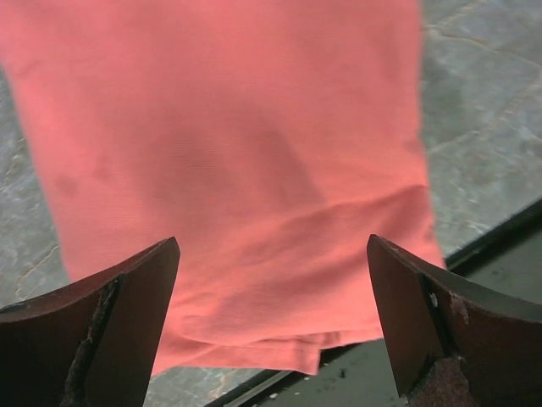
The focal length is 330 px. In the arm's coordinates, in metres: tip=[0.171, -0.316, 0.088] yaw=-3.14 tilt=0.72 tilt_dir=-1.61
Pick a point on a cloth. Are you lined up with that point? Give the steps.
Cloth: pixel (243, 129)
Where the gripper would land if lowered straight down: (270, 222)
Error right in the picture ≈ -0.015 m
Error up in the picture ≈ 0.054 m
Picture right, in the arm's axes = (cos(yaw), sin(yaw)) = (cos(-3.14), sin(-3.14)) = (-1.000, -0.002)
Picture up, in the arm's axes = (-sin(yaw), cos(yaw)) = (0.002, -1.000)
Move = error right · picture right + error up · picture up = -0.015 · (-1.000, -0.002) + 0.054 · (0.002, -1.000) = (0.015, -0.054) m
Goal = tip + move = (0.171, -0.316) + (0.015, -0.054) = (0.186, -0.370) m
Length of the move = √(0.015² + (-0.054)²) = 0.056 m
Lined up (within 0.02 m)? 0.056 ≥ 0.02, so no
